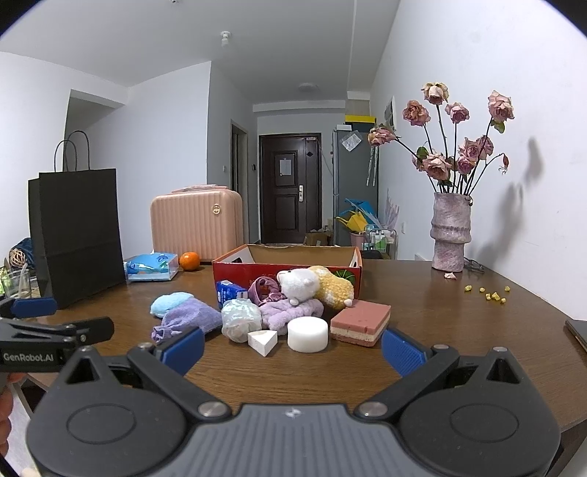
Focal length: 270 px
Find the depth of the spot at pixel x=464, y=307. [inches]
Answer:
19.2 in
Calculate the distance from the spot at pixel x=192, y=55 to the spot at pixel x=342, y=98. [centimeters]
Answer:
263.2 cm
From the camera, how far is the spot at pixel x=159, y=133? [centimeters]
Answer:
279.3 cm
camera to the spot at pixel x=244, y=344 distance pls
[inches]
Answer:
15.4 in
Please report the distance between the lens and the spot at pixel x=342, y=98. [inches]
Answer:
156.1 in
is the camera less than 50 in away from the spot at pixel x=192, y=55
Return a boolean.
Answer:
false
